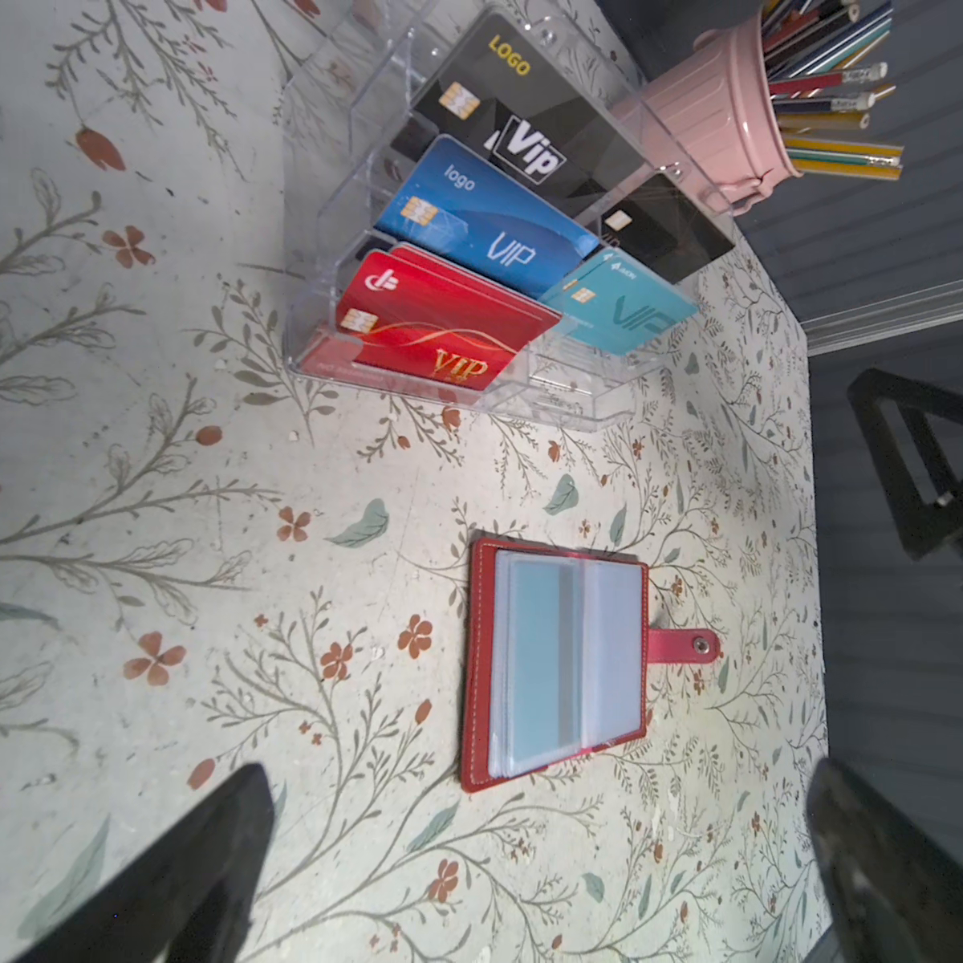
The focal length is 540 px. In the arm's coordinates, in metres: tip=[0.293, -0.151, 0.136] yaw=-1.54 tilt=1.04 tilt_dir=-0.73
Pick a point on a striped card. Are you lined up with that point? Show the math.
Striped card: pixel (541, 659)
Going straight down, the gripper lands at: (234, 711)
Gap right in the picture: about 0.140 m
Gap up in the picture: about 0.007 m
Picture right, in the arm's axes = (cos(yaw), sin(yaw)) = (cos(-1.54), sin(-1.54)) = (0.031, -1.000)
Picture up, in the arm's axes = (-sin(yaw), cos(yaw)) = (1.000, 0.031)
Move = gap right * picture right + gap up * picture up = 0.140 * (0.031, -1.000) + 0.007 * (1.000, 0.031) = (0.011, -0.140) m
New position = tip + move = (0.293, -0.151) + (0.011, -0.140) = (0.304, -0.291) m
Length of the move = sqrt(0.011^2 + (-0.140)^2) = 0.140 m
Lined up (within 0.02 m)? 0.140 >= 0.02, so no
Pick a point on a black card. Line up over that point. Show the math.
Black card: pixel (661, 233)
Going straight down, the gripper lands at: (234, 711)
Gap right in the picture: about 0.140 m
Gap up in the picture: about 0.195 m
Picture right, in the arm's axes = (cos(yaw), sin(yaw)) = (cos(-1.54), sin(-1.54)) = (0.031, -1.000)
Picture up, in the arm's axes = (-sin(yaw), cos(yaw)) = (1.000, 0.031)
Move = gap right * picture right + gap up * picture up = 0.140 * (0.031, -1.000) + 0.195 * (1.000, 0.031) = (0.199, -0.134) m
New position = tip + move = (0.293, -0.151) + (0.199, -0.134) = (0.492, -0.285) m
Length of the move = sqrt(0.199^2 + (-0.134)^2) = 0.240 m
Lined up to begin with (within 0.02 m)? 0.240 >= 0.02, so no
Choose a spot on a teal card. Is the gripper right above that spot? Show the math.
Teal card: pixel (625, 307)
Going straight down, the gripper lands at: (234, 711)
Gap right in the picture: about 0.146 m
Gap up in the picture: about 0.170 m
Picture right, in the arm's axes = (cos(yaw), sin(yaw)) = (cos(-1.54), sin(-1.54)) = (0.031, -1.000)
Picture up, in the arm's axes = (-sin(yaw), cos(yaw)) = (1.000, 0.031)
Move = gap right * picture right + gap up * picture up = 0.146 * (0.031, -1.000) + 0.170 * (1.000, 0.031) = (0.175, -0.141) m
New position = tip + move = (0.293, -0.151) + (0.175, -0.141) = (0.468, -0.292) m
Length of the move = sqrt(0.175^2 + (-0.141)^2) = 0.225 m
Lined up (within 0.02 m)? 0.225 >= 0.02, so no
